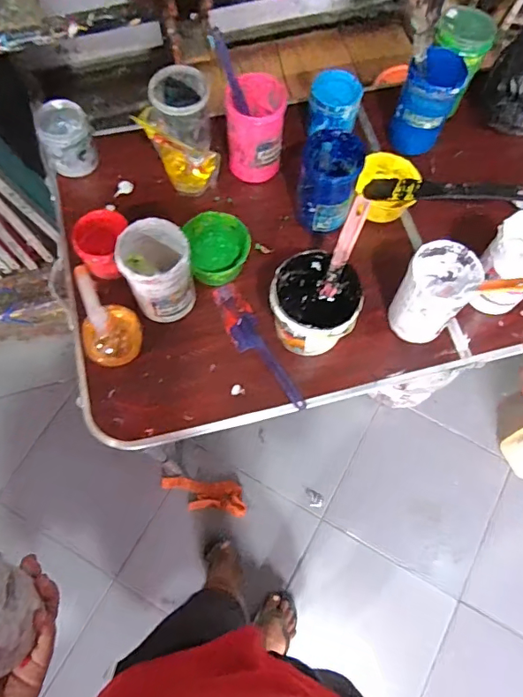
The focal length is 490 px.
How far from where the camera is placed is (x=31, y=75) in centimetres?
163.5

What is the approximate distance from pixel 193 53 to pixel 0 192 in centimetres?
55.0

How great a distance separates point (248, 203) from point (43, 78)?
50.46 inches

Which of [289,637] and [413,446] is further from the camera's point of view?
[413,446]

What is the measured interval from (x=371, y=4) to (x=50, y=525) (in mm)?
1981

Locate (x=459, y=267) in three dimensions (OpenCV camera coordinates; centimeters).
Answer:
(28.9, -11.8, 72.1)

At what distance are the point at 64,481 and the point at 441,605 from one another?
1.063 m

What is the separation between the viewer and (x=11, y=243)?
132.1cm

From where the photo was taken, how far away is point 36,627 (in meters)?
0.387

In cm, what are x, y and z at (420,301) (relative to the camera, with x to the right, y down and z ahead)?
(22.1, -6.6, 68.7)

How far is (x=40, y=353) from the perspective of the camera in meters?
1.510

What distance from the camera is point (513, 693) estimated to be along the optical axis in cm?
120.3

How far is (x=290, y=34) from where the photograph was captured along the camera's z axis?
5.762 ft

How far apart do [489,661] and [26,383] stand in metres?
1.485

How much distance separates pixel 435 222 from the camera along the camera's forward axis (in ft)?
3.063

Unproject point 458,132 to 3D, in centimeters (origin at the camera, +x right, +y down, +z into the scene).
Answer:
(39.7, -43.5, 99.6)

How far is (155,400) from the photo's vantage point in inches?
29.97

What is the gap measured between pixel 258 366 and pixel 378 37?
1.513 meters

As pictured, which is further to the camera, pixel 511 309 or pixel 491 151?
pixel 491 151

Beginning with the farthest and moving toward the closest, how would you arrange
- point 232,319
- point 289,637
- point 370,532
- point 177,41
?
point 370,532 → point 289,637 → point 177,41 → point 232,319

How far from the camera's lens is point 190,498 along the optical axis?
1353mm

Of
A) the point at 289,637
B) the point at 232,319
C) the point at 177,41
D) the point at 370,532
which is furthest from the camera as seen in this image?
the point at 370,532

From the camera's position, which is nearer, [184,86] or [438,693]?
[184,86]
